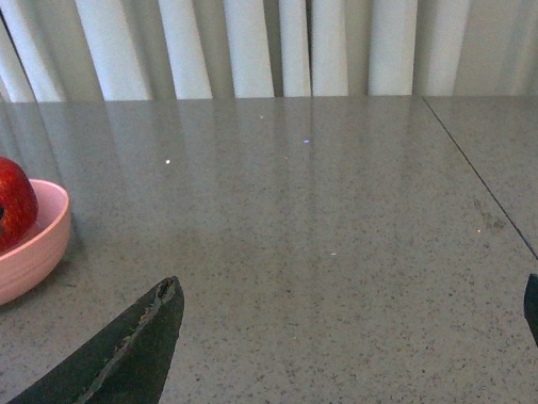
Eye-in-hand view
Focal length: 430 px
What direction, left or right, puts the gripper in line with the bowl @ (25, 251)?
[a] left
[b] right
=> [a] left
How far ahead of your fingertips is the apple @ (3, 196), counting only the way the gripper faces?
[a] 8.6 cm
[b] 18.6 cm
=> [b] 18.6 cm
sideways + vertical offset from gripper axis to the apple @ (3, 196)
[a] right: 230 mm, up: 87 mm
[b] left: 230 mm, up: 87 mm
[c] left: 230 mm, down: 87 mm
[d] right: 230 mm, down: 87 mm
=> [c] left: 230 mm, down: 87 mm
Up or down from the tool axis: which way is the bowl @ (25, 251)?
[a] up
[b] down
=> [b] down
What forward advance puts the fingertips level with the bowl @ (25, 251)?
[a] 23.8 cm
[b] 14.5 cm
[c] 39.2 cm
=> [b] 14.5 cm
